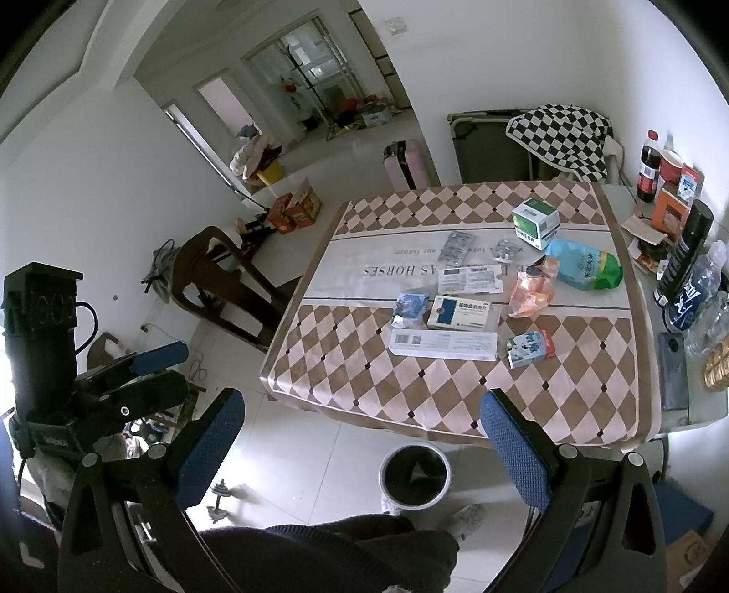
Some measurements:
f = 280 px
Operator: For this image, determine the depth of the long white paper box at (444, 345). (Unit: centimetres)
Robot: 53cm.
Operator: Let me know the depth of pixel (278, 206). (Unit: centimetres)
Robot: It's about 236cm away.
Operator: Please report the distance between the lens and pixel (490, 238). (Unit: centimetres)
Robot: Its depth is about 63cm.
